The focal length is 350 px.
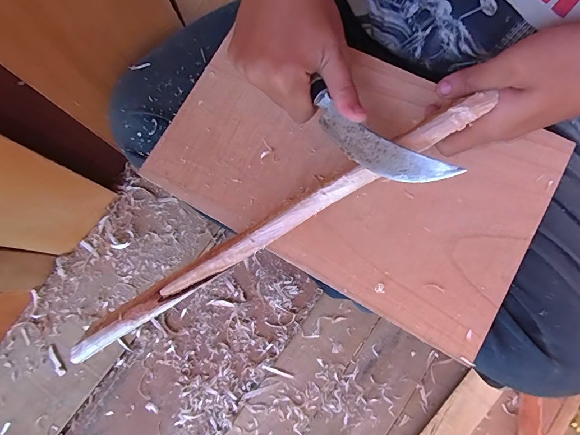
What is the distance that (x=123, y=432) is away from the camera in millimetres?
492

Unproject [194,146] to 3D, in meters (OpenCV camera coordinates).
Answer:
(-0.090, -0.067, 0.333)

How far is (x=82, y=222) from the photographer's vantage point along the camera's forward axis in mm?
505

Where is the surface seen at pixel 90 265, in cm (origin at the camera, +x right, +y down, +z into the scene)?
(-29.7, 7.1, 52.6)

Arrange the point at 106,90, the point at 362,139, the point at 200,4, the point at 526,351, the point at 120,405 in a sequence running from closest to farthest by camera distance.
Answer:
1. the point at 362,139
2. the point at 526,351
3. the point at 106,90
4. the point at 200,4
5. the point at 120,405

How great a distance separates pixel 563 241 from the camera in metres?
0.31

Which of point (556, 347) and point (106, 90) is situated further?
point (106, 90)

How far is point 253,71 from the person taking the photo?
0.26m

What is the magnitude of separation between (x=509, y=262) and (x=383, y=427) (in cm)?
32.5

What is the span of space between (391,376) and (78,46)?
1.801 ft

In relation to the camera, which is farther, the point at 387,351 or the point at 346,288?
the point at 387,351

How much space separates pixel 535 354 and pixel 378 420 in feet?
0.90

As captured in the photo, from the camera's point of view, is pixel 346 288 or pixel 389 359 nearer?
pixel 346 288

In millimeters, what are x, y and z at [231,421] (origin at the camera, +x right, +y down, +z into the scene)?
(-81, 281, 488)

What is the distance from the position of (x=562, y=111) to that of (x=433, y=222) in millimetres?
116

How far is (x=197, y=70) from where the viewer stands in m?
0.37

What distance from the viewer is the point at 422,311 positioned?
0.941 ft

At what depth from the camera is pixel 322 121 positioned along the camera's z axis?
0.27 m

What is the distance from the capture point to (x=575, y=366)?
0.27m

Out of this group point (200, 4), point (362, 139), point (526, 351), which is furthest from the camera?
point (200, 4)

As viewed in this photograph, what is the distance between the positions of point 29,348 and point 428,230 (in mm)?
563

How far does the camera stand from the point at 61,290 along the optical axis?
1.710 ft

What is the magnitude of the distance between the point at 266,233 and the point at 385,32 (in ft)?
0.81
